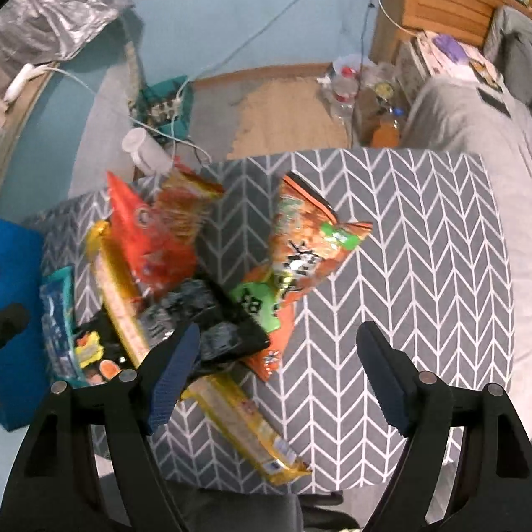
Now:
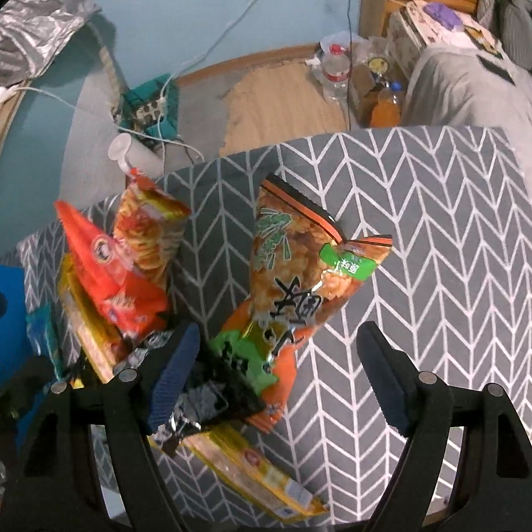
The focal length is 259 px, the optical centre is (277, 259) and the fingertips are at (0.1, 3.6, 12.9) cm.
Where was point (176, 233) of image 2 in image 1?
[205, 212]
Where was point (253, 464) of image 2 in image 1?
[248, 413]
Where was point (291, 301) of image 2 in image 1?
[299, 257]
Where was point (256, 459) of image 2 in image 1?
[251, 410]
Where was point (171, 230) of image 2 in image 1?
[202, 209]
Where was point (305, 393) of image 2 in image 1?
[298, 351]
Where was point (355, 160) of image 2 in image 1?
[351, 171]
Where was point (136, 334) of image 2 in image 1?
[165, 286]
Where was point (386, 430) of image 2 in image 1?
[364, 393]
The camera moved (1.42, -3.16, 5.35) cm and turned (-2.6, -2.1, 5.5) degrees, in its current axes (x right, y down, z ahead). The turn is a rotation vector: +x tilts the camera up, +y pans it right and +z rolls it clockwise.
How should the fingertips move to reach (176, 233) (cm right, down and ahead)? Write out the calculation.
Match in image 1: (205, 212)
Lens distortion: too large to triangulate
Depth ≈ 19.7 cm
Right of the camera ≈ -8.1 cm
Down from the camera ≈ -2.1 cm
Offset = (right, down, depth) − fingertips = (-8.1, -2.1, 19.7) − (0.1, 3.6, 12.9) = (-8.2, -5.7, 6.8) cm
Would the fingertips close on that exact spot? no
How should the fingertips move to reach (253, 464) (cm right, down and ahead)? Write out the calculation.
Match in image 1: (248, 413)
Lens distortion: too large to triangulate
Depth ≈ 15.9 cm
Right of the camera ≈ -1.9 cm
Down from the camera ≈ 16.5 cm
Offset = (right, down, depth) − fingertips = (-1.9, 16.5, 15.9) − (0.1, 3.6, 12.9) = (-2.0, 12.9, 3.0) cm
Would the fingertips close on that exact spot? no
